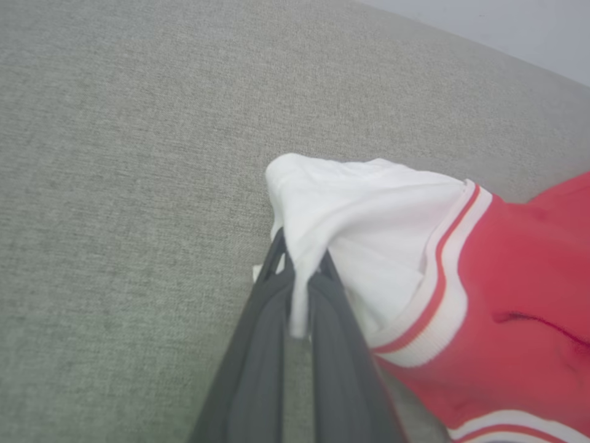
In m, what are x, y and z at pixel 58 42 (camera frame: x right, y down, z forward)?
(-0.149, -0.113, 0.186)

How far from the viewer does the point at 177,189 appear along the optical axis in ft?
0.50

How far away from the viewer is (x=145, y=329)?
0.411 ft

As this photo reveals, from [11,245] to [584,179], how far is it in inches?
14.45

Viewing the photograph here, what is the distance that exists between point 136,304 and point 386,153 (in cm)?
16.3

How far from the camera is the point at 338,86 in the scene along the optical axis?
21.9 cm

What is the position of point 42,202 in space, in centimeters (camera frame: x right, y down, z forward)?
(-11.3, -0.8, 13.7)

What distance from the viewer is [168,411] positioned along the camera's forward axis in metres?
0.12

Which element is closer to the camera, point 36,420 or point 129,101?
point 36,420

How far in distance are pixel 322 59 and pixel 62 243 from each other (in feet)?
0.68

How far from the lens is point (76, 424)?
10.9cm

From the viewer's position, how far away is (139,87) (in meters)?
0.18

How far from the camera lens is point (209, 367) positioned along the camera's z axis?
0.12 m

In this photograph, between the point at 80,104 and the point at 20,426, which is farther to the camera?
the point at 80,104

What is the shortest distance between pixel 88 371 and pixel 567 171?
0.34 meters

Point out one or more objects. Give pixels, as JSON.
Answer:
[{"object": "white sleeve", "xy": [348, 208]}]

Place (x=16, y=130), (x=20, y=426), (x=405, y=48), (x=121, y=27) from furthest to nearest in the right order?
(x=405, y=48) → (x=121, y=27) → (x=16, y=130) → (x=20, y=426)

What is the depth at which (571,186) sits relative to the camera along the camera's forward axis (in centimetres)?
21.5
